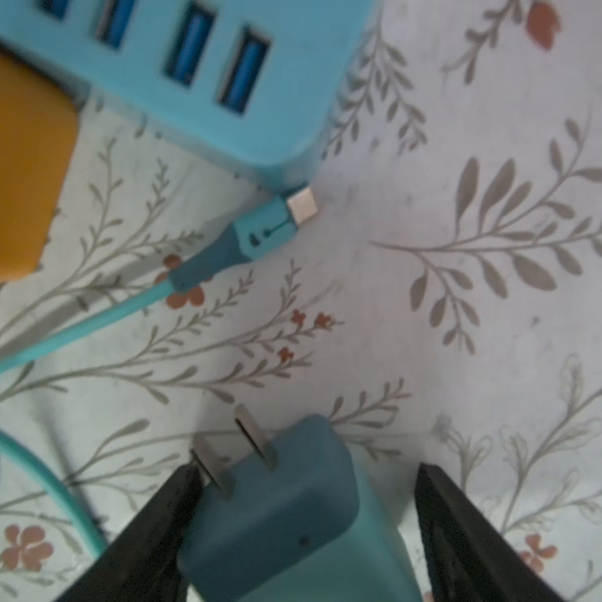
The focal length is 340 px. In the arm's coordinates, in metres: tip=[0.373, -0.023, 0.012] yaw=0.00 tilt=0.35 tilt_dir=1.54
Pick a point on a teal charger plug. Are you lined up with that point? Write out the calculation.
Teal charger plug: at (291, 525)
Spot straight below the gripper: (311, 486)
Error right in the image ≈ -0.005 m
Error up in the image ≈ 0.008 m, ignoring height (the point only appears below the landing spot because of the viewpoint)
Image right, in the arm's axes = (cos(yaw), sin(yaw)) = (cos(0.00), sin(0.00)) = (1.000, 0.000)
Image up, in the arm's axes = (-sin(yaw), cos(yaw)) = (0.000, 1.000)
Move = error right × image right + error up × image up = -0.005 × (1.000, 0.000) + 0.008 × (0.000, 1.000) = (-0.005, 0.008) m
Goal = tip + move = (0.373, -0.023) + (-0.005, 0.008) = (0.368, -0.015) m
Distance to move = √((-0.005)² + 0.008²) = 0.009 m
Lined up (within 0.02 m)? 0.009 < 0.02, so yes
